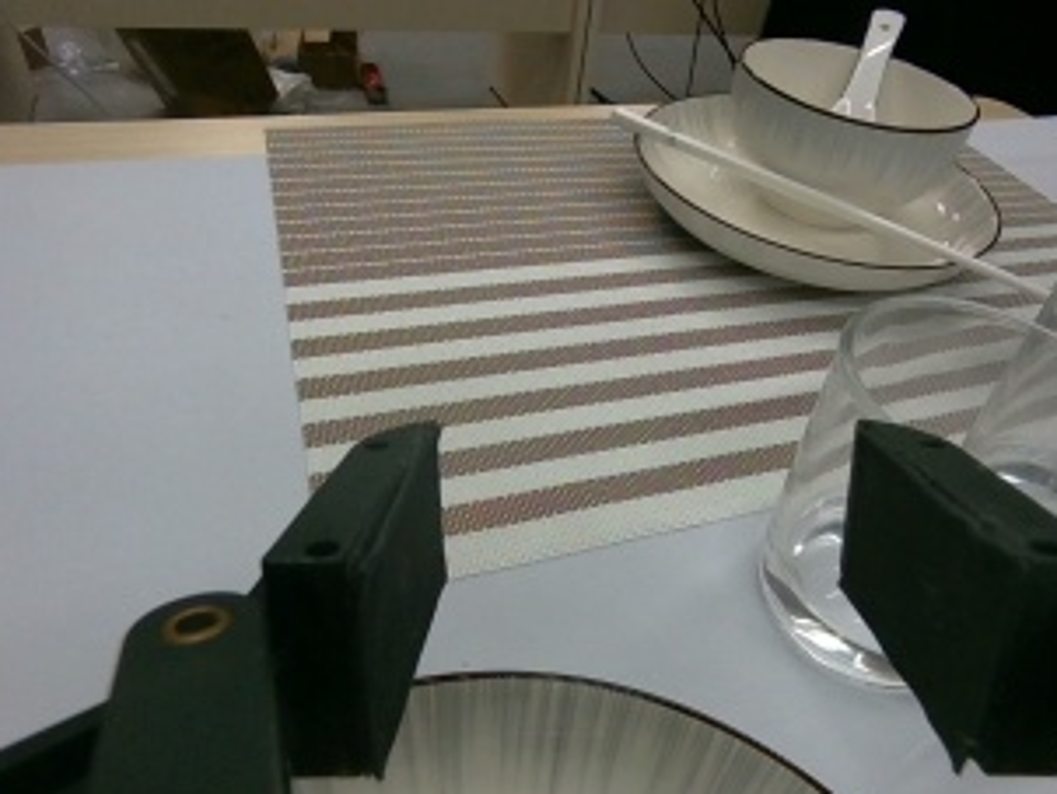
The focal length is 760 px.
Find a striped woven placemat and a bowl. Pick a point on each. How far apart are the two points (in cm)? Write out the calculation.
Striped woven placemat: at (516, 309), depth ≈ 31.2 cm
Bowl: at (869, 162), depth ≈ 32.7 cm
Offset across the image ≈ 16.5 cm
Depth offset = 32.7 - 31.2 = 1.5 cm
Total distance = sqrt(offset across the image^2 + depth offset^2) = sqrt(16.5^2 + 1.5^2) = 16.6 cm
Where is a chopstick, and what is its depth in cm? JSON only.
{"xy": [642, 127], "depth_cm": 36.4}
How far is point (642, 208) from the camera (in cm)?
39.0
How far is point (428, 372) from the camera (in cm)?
27.7
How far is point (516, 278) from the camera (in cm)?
32.8
